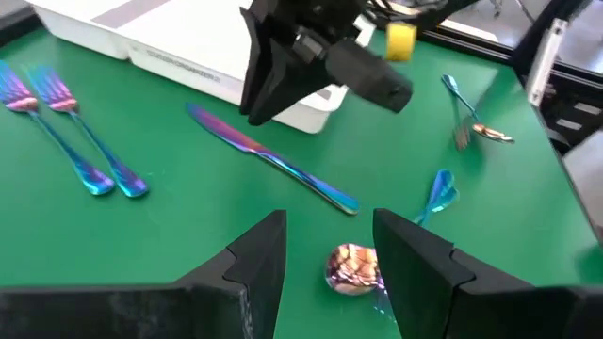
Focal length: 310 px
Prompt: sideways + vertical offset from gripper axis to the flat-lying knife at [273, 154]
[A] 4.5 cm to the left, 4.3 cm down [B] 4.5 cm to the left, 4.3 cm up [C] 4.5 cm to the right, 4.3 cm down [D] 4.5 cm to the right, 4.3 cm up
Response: [A]

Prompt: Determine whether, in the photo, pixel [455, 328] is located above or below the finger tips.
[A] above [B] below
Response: [B]

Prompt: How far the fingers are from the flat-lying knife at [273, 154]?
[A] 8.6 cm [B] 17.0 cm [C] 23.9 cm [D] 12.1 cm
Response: [C]

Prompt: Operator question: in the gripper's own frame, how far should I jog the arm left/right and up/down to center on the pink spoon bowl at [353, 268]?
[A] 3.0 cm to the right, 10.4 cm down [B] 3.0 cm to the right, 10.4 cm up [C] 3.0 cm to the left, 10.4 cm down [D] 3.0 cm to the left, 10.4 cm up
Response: [A]

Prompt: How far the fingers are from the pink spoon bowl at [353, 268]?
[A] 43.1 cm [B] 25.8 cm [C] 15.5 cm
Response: [C]

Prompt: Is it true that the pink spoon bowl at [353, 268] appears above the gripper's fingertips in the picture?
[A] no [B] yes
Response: [A]

